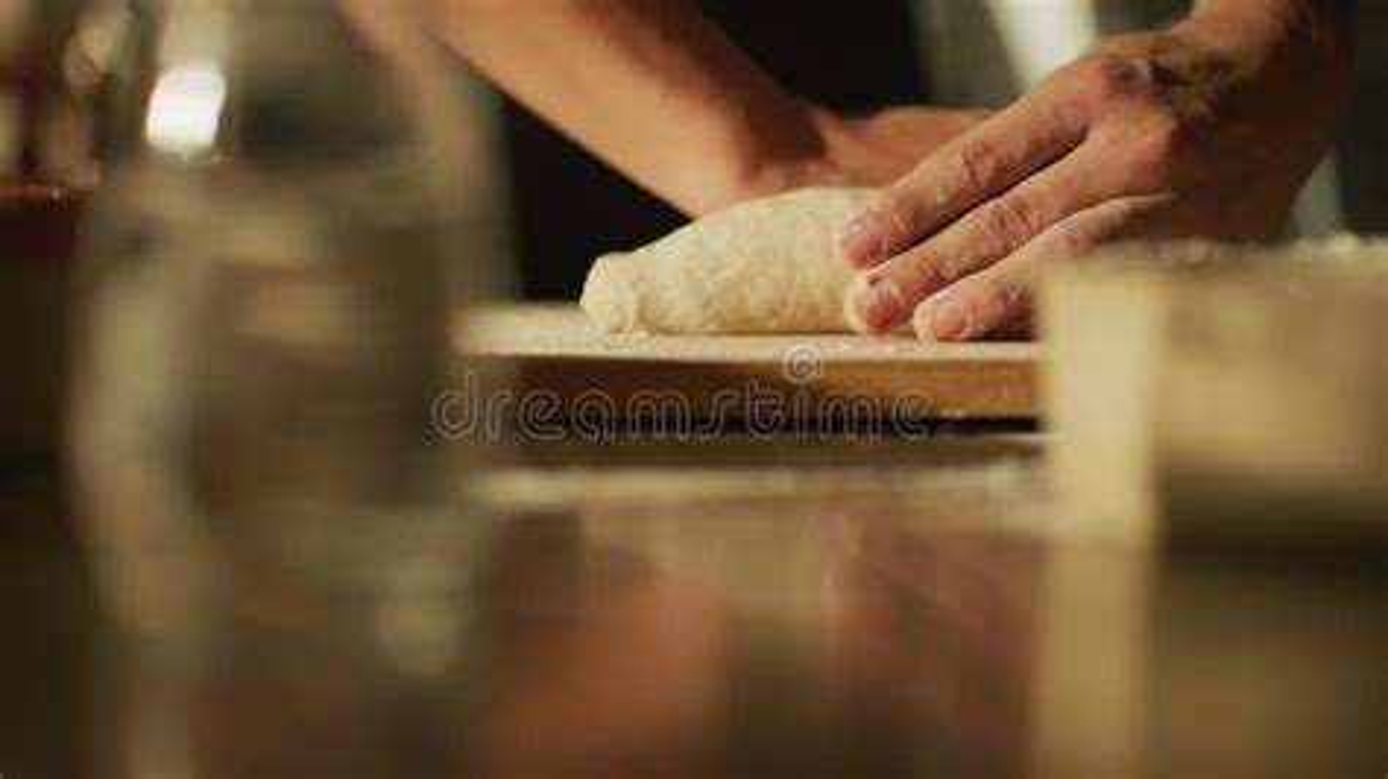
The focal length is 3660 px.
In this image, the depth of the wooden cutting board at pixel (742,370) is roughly 1.3 m.
